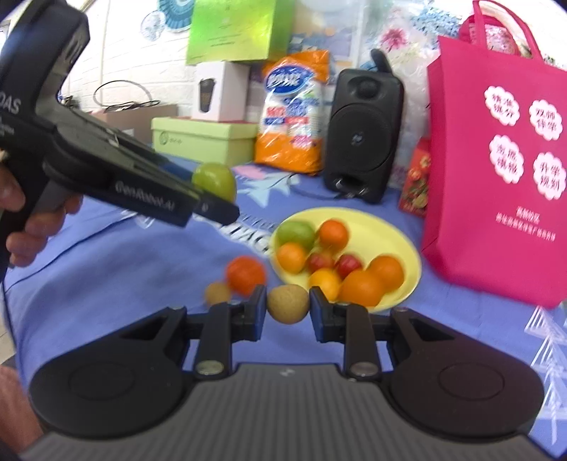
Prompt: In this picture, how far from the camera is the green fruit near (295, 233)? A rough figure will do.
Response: 0.30 m

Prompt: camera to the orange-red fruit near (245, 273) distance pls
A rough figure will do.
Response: 0.24 m

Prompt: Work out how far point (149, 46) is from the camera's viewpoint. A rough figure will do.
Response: 0.69 m

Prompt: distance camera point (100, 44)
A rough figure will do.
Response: 0.80 m

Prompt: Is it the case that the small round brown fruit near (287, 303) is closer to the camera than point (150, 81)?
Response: yes

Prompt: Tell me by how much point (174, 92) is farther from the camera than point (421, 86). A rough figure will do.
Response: 0.31 m

